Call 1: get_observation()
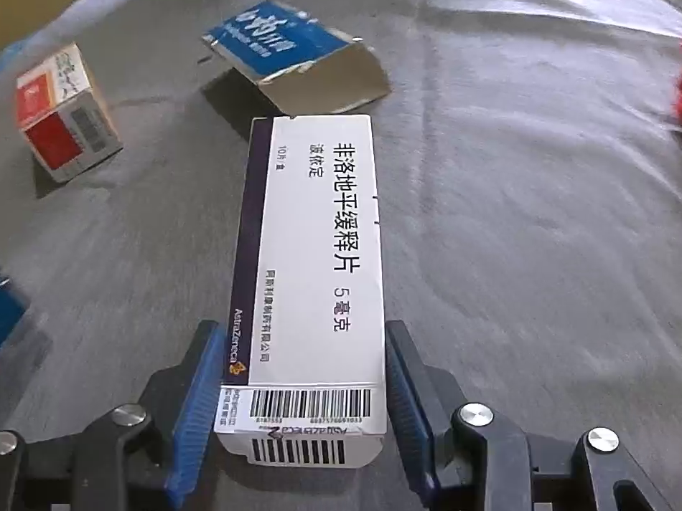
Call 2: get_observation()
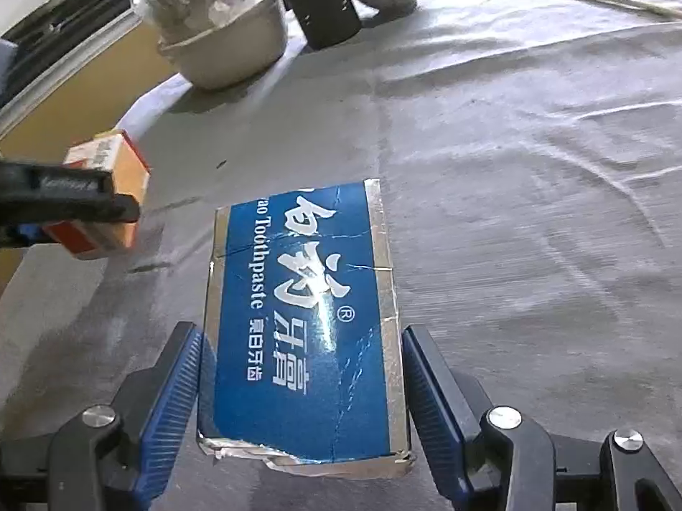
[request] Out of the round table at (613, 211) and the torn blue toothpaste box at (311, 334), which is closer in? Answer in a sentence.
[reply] Comparing the round table at (613, 211) and the torn blue toothpaste box at (311, 334), the smaller distance from the camera belongs to the torn blue toothpaste box.
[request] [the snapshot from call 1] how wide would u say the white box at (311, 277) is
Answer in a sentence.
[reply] The width across the white box at (311, 277) works out to 4 cm.
